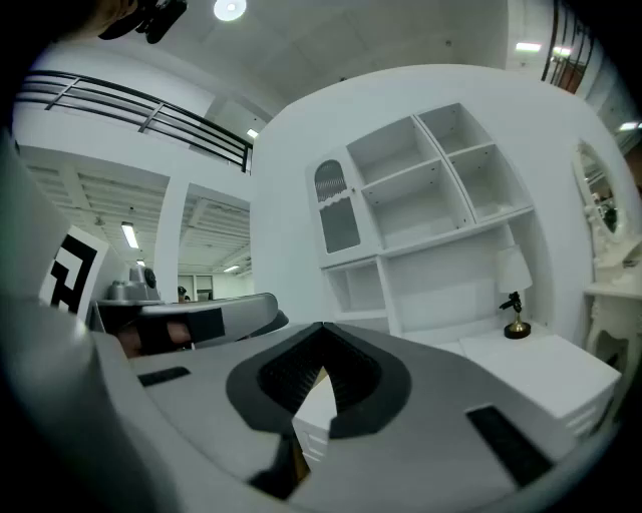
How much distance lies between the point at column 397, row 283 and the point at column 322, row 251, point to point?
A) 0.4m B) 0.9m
A
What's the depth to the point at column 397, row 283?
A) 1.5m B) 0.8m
B
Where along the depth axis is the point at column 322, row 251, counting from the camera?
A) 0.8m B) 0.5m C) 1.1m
A
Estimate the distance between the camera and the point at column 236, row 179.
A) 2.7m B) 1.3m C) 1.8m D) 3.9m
C
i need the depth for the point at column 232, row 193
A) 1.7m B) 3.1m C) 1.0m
A
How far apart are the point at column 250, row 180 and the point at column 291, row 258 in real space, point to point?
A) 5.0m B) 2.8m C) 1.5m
C
